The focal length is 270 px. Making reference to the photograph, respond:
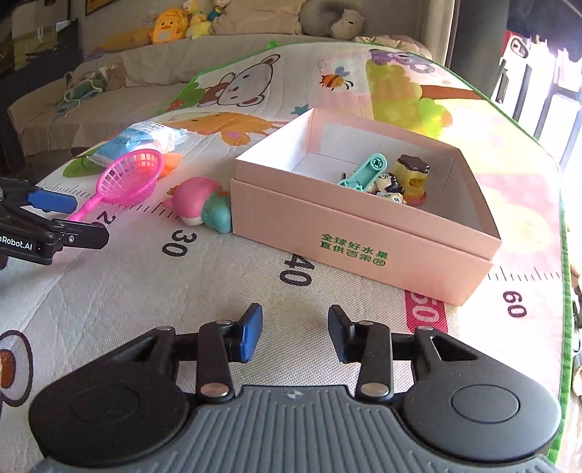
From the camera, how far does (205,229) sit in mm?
227

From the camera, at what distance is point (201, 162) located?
0.321m

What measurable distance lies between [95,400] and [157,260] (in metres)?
0.167

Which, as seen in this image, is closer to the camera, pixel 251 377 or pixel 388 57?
pixel 251 377

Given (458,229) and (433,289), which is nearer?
(458,229)

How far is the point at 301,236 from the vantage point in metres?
0.199

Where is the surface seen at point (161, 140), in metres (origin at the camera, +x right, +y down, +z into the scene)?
(-0.175, -0.136, 0.306)

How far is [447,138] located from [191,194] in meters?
0.412

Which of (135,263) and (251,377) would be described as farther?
(135,263)

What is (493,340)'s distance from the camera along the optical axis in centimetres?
15.9

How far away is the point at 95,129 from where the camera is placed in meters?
0.846

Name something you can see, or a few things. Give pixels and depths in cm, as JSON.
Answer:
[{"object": "yellow-brown toy", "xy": [413, 173], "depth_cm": 26.4}, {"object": "cartoon play mat", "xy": [127, 284], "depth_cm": 17.4}, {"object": "pink box", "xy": [364, 247], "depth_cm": 18.3}]

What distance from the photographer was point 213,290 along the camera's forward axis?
7.15 inches

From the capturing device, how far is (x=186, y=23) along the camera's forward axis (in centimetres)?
113.7

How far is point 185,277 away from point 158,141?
0.721ft

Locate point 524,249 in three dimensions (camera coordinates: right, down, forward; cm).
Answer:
(25.8, 0.5, 22.3)

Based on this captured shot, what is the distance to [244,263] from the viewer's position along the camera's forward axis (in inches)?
7.96

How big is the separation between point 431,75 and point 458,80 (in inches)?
2.48
